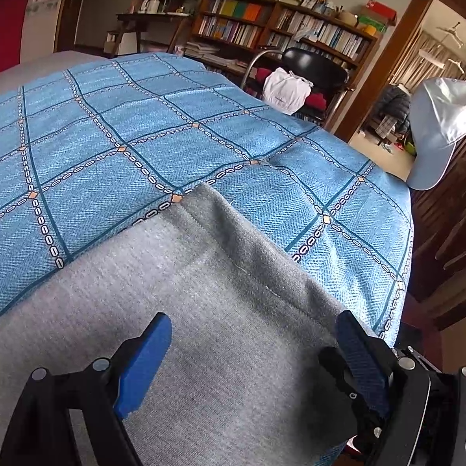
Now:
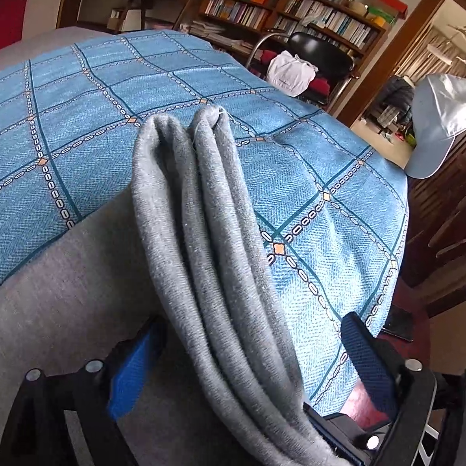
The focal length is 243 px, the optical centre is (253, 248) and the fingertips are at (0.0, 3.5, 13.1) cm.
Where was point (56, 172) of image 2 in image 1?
[46, 206]
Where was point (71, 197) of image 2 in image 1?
[60, 233]
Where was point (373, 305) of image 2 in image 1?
[380, 332]
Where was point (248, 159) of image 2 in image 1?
[242, 185]
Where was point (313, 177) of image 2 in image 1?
[312, 200]
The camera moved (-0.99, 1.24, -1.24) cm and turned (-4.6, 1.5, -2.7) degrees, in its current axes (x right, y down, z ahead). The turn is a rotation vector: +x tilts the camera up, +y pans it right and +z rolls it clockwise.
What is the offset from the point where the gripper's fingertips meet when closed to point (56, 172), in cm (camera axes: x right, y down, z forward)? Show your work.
Match in image 1: (46, 206)
Lens distortion: too large to triangulate
Depth by eye ≈ 18.2 cm
Right of the camera ≈ -20.7 cm
Down from the camera ≈ -8.0 cm
From the fingertips = (right, down, depth) - fingertips = (-20.7, -8.0, 18.2) - (0.0, 3.5, 13.1) = (-20.7, -11.5, 5.1) cm
Between the fingers? no
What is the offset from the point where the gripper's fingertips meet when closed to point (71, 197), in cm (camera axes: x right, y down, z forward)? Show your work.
Match in image 1: (60, 233)
Lens distortion: too large to triangulate
Depth by eye ≈ 17.6 cm
Right of the camera ≈ -17.1 cm
Down from the camera ≈ -4.8 cm
From the fingertips = (right, down, depth) - fingertips = (-17.1, -4.8, 17.6) - (0.0, 3.5, 13.1) = (-17.1, -8.3, 4.5) cm
Between the fingers? no
